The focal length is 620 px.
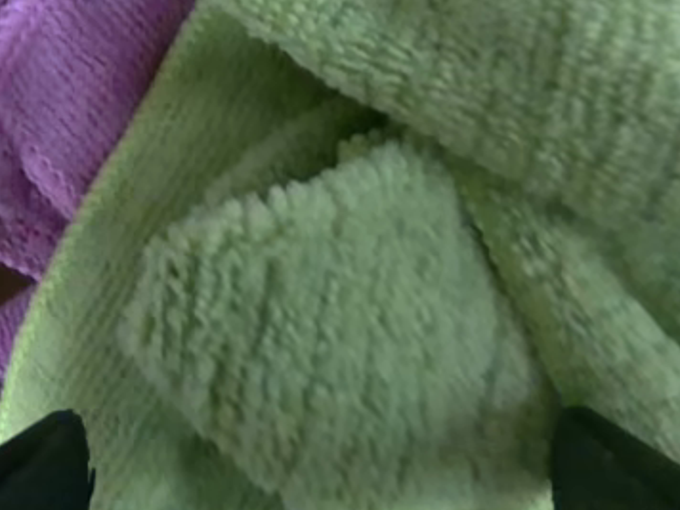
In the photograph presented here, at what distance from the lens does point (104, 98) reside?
103mm

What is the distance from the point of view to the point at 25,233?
10.5 centimetres

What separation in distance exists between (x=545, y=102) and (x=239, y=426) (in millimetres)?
58

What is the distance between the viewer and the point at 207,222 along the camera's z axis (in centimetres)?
8.2

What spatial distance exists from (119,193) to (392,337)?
0.154 feet

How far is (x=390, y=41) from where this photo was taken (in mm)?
81

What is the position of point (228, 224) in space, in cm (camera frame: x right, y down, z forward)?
(-1.5, -0.4, 8.2)

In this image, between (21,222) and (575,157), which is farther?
(21,222)

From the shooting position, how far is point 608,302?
89 millimetres

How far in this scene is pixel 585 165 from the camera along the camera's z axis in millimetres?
81

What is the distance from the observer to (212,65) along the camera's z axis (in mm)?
97

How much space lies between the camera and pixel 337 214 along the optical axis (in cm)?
8.4

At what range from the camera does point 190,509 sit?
96mm

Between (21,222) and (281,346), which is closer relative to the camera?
(281,346)

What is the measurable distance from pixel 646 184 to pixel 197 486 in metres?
0.08

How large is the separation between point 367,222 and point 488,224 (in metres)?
0.02

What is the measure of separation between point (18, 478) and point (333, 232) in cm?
4.9

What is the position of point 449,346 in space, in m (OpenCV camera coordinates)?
(0.015, 0.013, 0.089)

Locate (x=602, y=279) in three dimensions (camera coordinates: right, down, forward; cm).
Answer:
(3.7, 0.3, 8.9)
